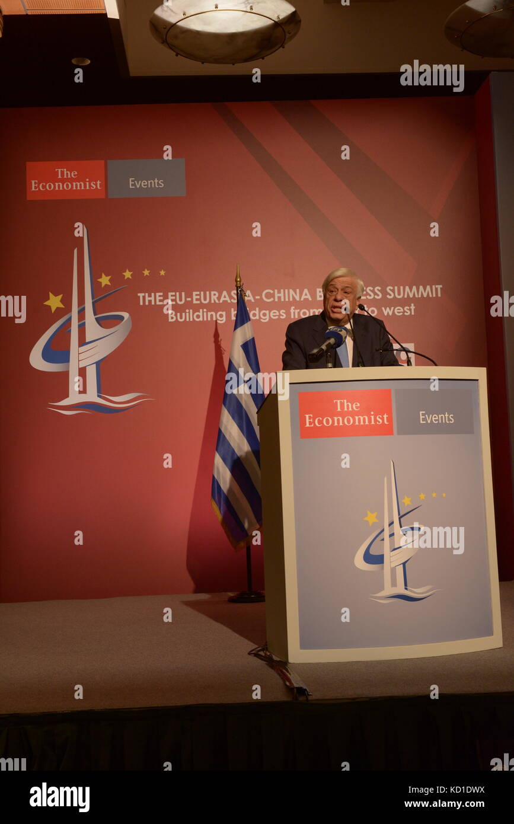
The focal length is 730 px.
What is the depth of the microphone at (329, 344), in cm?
261.7
